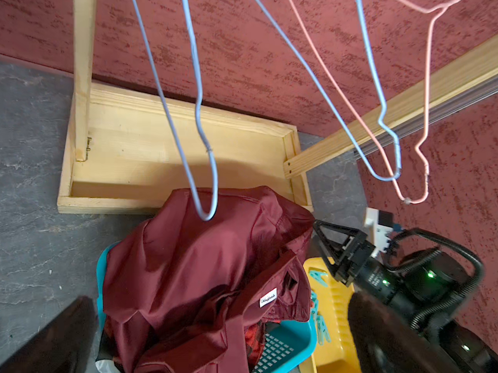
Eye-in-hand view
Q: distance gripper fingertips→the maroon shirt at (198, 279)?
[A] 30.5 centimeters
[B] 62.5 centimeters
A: [A] 30.5 centimeters
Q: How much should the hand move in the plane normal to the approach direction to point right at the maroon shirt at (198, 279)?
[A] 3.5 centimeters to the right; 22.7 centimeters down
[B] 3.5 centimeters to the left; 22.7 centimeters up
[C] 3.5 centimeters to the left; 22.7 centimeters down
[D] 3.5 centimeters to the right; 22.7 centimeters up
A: [C] 3.5 centimeters to the left; 22.7 centimeters down
